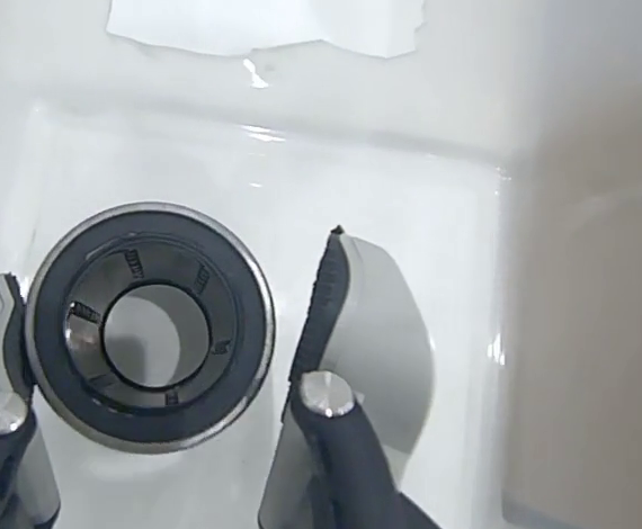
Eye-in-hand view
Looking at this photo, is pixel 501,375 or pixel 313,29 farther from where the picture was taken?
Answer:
Probably pixel 501,375.
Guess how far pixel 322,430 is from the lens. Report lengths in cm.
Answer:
It's 9 cm away.
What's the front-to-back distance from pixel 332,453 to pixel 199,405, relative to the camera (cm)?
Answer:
Approximately 2 cm.
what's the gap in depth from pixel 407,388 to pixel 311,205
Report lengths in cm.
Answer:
It's 9 cm deeper.
